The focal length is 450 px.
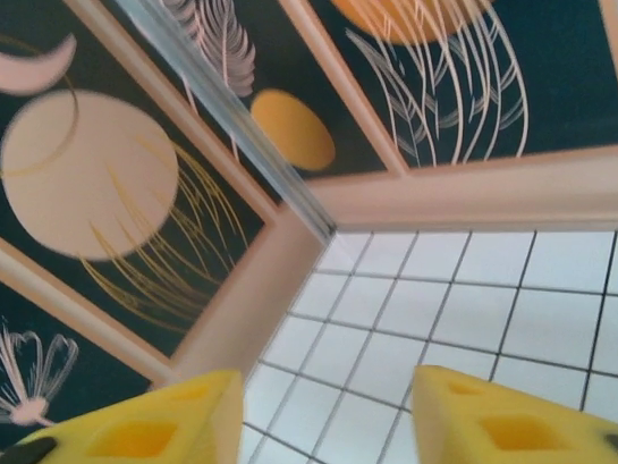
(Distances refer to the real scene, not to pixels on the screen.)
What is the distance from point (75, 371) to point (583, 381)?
0.667m

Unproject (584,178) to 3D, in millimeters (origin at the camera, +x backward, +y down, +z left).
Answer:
(-570, -69, -358)

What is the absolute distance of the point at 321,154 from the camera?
2.677 feet

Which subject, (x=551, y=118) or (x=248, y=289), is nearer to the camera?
(x=551, y=118)

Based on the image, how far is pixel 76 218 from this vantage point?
2.190 ft

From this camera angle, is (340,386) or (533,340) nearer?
(533,340)

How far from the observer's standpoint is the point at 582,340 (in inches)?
19.69

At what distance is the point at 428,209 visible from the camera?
0.784 metres

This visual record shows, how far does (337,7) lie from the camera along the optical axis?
0.559 m

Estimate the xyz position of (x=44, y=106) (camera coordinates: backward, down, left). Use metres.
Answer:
(-0.636, -0.179, 0.376)

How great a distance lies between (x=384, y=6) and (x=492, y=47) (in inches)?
5.30

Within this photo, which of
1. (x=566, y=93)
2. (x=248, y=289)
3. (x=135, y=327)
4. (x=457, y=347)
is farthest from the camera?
(x=248, y=289)

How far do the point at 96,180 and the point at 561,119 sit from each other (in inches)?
25.55

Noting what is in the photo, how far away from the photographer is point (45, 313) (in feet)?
2.093

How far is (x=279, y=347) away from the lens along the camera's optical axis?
2.603 feet

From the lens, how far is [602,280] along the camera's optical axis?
0.531 meters

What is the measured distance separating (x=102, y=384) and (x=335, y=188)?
0.521 meters

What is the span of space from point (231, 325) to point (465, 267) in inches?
16.97

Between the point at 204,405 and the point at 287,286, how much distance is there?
854 mm

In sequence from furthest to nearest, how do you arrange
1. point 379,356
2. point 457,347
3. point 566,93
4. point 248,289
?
point 248,289 → point 379,356 → point 457,347 → point 566,93

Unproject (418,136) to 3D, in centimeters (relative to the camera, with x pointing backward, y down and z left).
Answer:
(-66.1, -14.2, -16.4)

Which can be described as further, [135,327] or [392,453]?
[135,327]

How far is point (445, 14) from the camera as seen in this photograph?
0.496 metres
